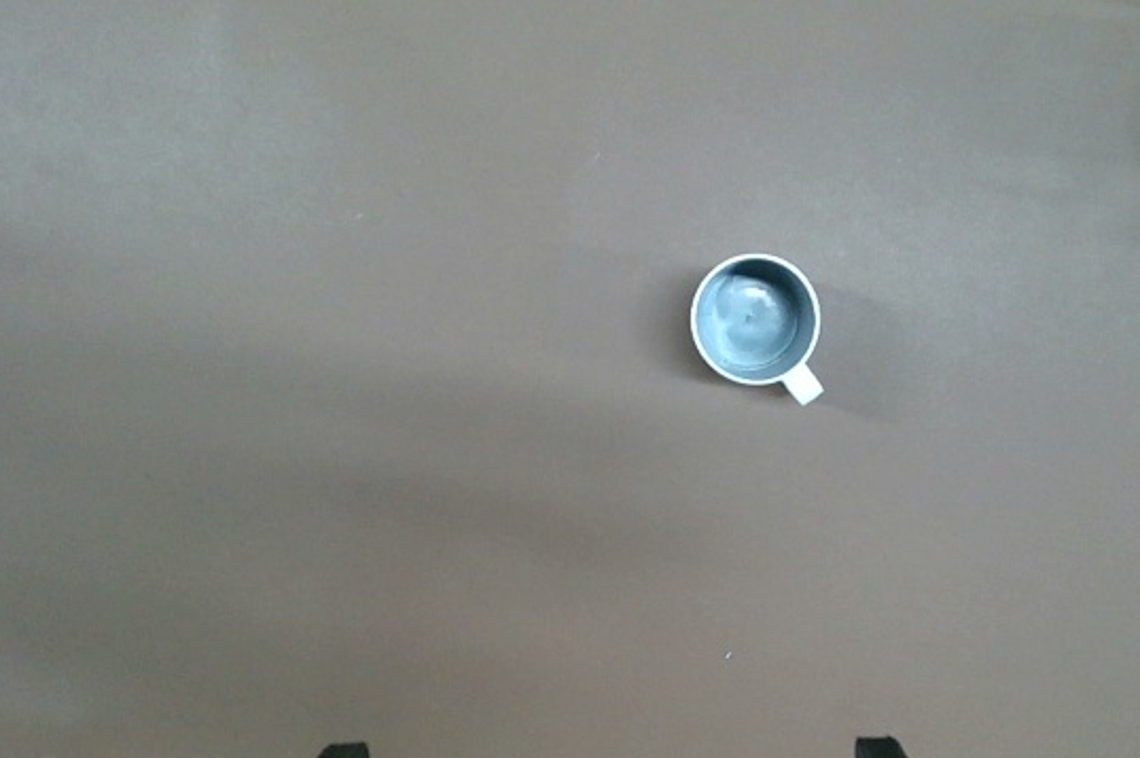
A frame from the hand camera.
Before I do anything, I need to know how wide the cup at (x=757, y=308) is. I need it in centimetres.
9.2 cm.

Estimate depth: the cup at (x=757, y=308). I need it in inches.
24.3 in.

